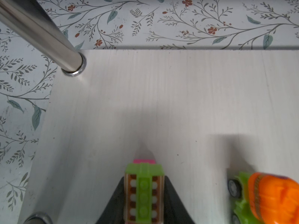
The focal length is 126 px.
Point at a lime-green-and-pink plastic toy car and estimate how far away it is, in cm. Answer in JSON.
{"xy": [143, 193], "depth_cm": 7.7}
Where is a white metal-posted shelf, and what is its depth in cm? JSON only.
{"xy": [178, 97], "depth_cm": 13.2}
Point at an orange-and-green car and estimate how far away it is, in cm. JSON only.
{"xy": [275, 198], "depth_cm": 7.5}
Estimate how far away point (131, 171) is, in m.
0.082
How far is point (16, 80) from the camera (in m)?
0.230
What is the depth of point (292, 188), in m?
0.074
